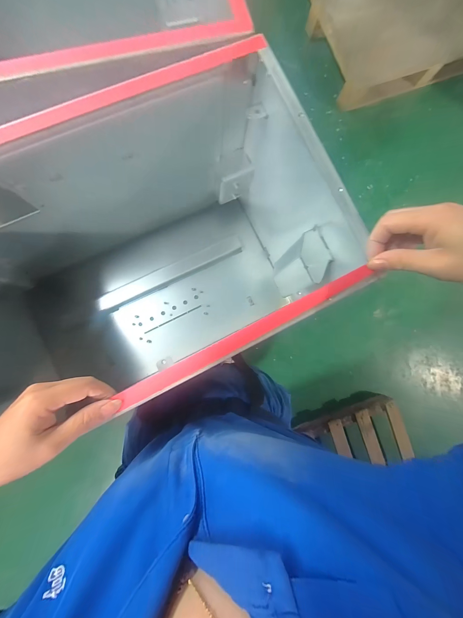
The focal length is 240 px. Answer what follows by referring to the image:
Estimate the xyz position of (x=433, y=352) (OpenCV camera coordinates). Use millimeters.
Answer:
(1150, 247, 1341)

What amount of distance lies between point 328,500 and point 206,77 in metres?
0.457

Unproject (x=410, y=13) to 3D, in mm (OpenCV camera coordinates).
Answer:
(1038, -1715, 1365)

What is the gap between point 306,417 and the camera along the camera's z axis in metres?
1.318

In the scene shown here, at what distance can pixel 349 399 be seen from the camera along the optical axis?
128.9 centimetres

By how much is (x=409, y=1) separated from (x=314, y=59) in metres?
0.588

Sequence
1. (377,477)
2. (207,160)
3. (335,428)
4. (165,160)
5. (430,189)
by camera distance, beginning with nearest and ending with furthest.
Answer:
(377,477), (165,160), (207,160), (335,428), (430,189)

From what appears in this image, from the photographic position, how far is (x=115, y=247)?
0.512 meters

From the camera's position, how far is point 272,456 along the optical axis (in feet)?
0.694

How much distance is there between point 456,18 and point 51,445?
8.501ft

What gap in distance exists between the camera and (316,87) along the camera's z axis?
138.9 centimetres

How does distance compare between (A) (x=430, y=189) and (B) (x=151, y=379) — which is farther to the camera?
(A) (x=430, y=189)

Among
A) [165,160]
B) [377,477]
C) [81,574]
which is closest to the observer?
[81,574]

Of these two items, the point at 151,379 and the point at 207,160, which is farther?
the point at 207,160

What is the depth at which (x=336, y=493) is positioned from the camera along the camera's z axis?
18.8cm

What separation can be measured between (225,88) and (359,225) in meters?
0.248

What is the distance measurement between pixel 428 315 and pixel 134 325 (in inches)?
61.19

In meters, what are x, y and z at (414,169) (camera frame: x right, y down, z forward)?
(1.061, -0.805, 1.361)

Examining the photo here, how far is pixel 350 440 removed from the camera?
3.978 feet

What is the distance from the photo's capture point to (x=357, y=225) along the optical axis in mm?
260

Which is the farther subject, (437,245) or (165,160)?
(165,160)

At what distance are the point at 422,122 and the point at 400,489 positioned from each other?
6.551 feet

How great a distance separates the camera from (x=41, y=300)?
501 millimetres
